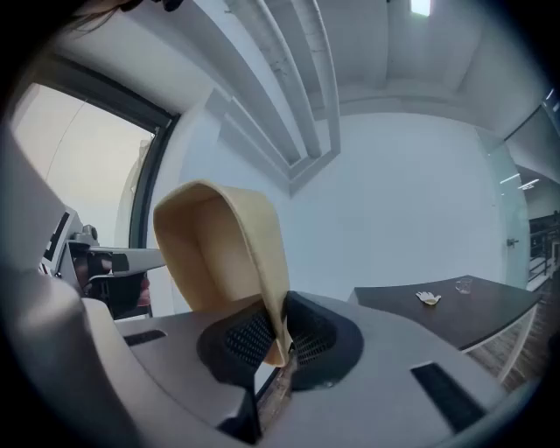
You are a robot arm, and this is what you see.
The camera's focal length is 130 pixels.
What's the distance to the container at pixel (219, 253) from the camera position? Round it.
13 cm
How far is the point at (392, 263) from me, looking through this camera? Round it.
93 cm
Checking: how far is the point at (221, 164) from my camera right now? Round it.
54 cm
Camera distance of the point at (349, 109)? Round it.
121 cm
